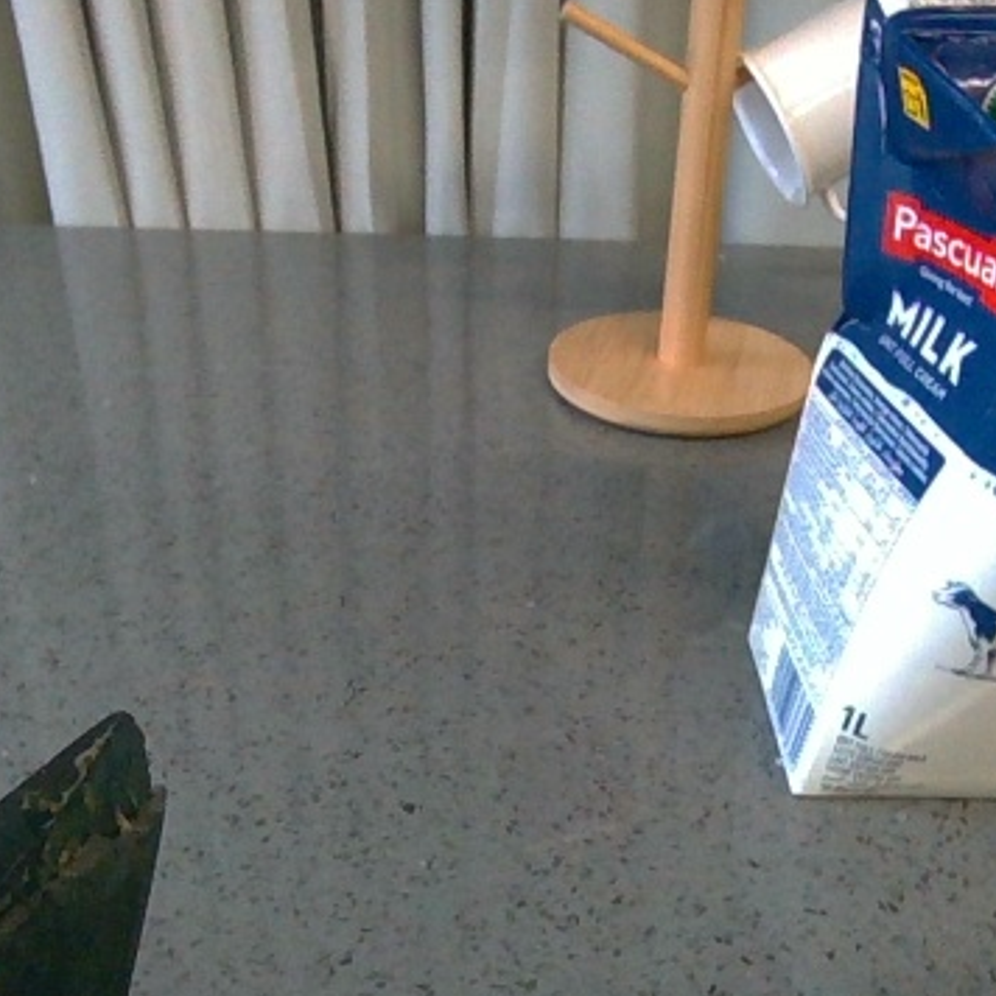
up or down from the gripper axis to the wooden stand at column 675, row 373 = down
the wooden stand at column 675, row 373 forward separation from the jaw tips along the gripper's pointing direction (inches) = 16
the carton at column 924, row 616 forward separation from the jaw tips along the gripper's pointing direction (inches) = 5
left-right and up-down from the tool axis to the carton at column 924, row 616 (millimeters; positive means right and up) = 90, -84
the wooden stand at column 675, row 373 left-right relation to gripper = right
